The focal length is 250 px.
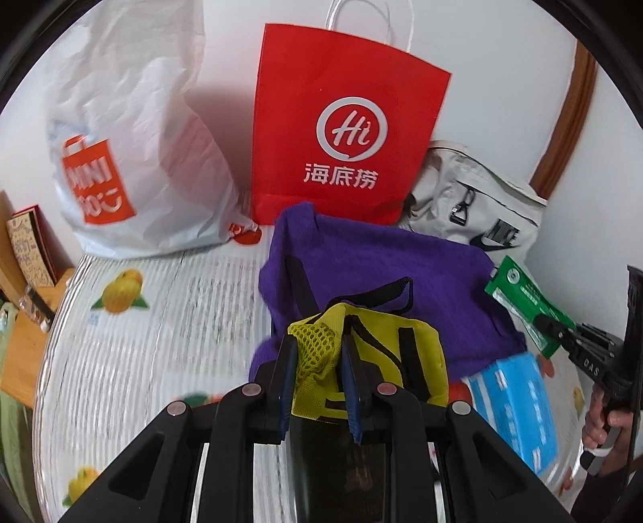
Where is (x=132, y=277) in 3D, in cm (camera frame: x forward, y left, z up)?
(24.2, 22.9, 0.2)

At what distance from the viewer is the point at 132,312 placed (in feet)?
0.71

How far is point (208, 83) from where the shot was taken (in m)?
0.25

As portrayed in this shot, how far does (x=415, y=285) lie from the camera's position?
321 mm

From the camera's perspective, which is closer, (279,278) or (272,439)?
(272,439)

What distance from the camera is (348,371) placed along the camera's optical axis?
0.09 metres

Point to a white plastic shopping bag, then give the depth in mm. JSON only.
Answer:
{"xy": [132, 161], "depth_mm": 147}

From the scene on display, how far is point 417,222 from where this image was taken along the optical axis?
39.2cm

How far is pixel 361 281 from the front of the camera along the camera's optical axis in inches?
12.07

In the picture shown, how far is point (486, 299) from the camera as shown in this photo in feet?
1.06

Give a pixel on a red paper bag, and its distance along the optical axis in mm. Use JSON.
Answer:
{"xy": [345, 132], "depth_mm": 250}

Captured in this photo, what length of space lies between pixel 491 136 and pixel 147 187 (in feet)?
2.02

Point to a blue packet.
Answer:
[514, 406]

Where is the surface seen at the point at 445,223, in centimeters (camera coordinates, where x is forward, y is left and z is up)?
(34.7, -20.2, 8.9)

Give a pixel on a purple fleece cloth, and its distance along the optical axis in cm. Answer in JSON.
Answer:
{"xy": [361, 261], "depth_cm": 32.8}

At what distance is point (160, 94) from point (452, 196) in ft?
1.30

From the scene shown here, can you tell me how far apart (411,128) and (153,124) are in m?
0.28

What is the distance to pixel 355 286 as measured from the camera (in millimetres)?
299

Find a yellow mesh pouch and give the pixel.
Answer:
(381, 346)

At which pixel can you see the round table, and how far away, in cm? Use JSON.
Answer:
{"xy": [181, 322], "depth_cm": 22.7}

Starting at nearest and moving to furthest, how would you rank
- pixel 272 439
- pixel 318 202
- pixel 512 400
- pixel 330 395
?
pixel 272 439 → pixel 330 395 → pixel 512 400 → pixel 318 202

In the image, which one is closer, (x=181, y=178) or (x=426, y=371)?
(x=426, y=371)

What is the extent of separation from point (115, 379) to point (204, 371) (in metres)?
0.10
